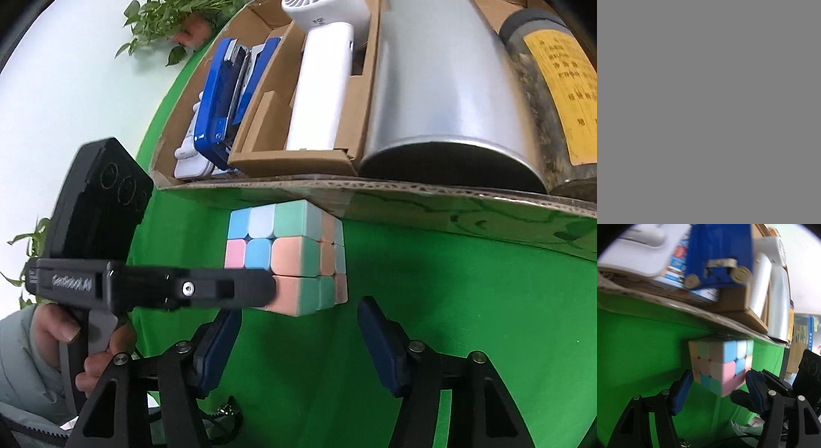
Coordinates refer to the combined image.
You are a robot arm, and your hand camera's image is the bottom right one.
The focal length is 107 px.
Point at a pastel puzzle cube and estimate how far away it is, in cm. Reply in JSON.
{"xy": [721, 364], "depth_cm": 9.3}
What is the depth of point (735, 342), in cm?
10.1
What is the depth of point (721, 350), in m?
0.092
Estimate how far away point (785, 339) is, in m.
0.161
